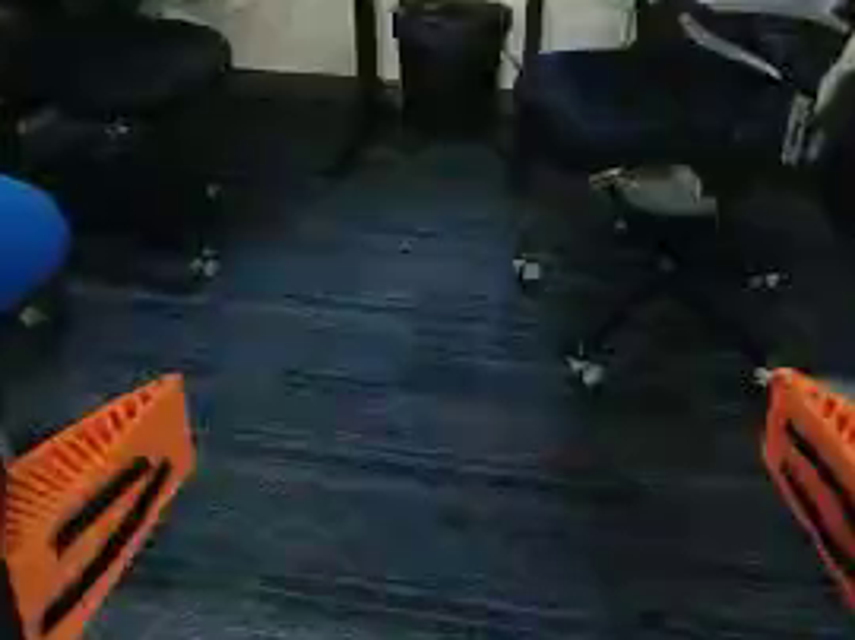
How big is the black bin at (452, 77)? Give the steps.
Physical size ~ 42.6 cm
Edges: (452, 1), (452, 134)
Apparent size = 134 - 1 = 133 px
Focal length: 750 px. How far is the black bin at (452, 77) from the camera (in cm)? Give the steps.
Distance = focal length * physical size / apparent size = 750 * 42.6 / 133 = 240.2 cm
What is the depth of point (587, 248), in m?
1.929
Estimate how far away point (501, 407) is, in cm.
144.9
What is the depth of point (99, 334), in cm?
158.9
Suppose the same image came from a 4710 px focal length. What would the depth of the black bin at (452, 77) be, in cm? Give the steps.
Distance = focal length * physical size / apparent size = 4710 * 42.6 / 133 = 1508.6 cm
